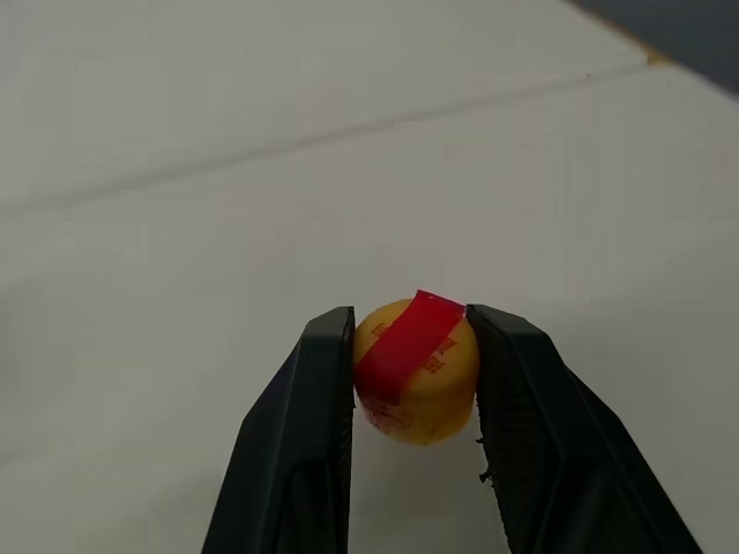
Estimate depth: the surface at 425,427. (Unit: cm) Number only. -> 8.6
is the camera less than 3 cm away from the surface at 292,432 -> No
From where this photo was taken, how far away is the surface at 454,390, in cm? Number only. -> 8.2
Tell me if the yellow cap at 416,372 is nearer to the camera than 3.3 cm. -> No
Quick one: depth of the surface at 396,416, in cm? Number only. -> 8.5
